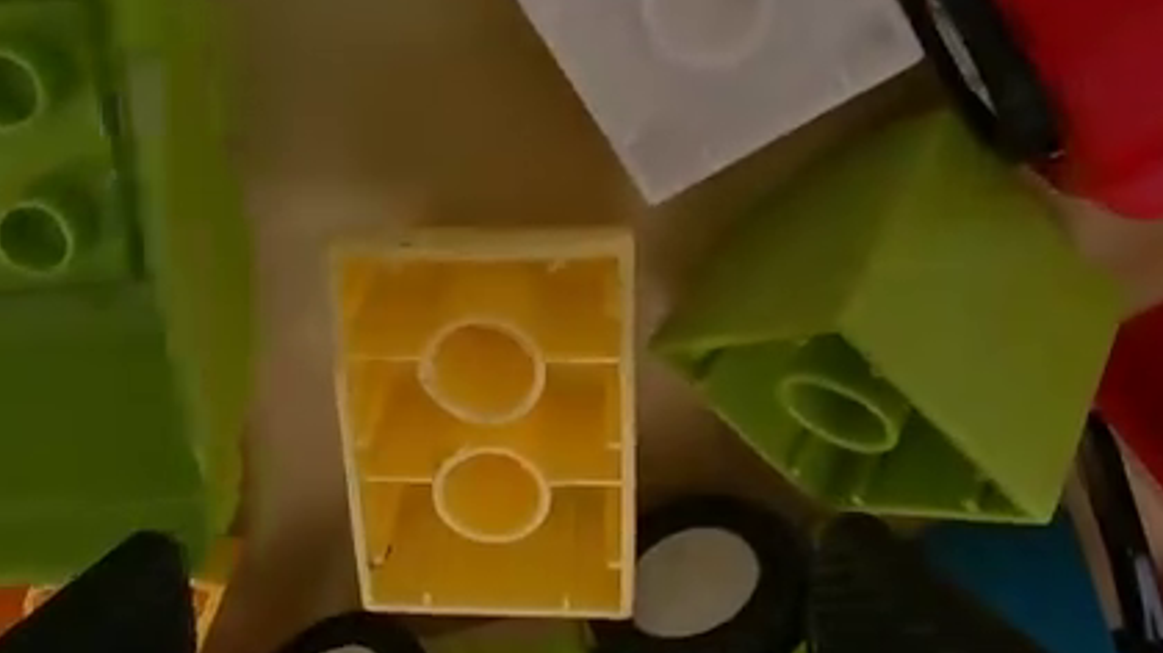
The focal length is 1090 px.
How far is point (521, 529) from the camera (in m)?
0.123
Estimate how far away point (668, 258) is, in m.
0.136
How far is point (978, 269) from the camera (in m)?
0.111
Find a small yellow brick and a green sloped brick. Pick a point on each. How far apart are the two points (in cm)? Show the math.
Small yellow brick: at (488, 433), depth ≈ 12.3 cm
Green sloped brick: at (893, 316), depth ≈ 10.6 cm
Gap in the image plane ≈ 4.3 cm
Depth gap = 12.3 - 10.6 = 1.7 cm
Distance = √(gap in the image plane² + depth gap²) = √(4.3² + 1.7²) = 4.6 cm
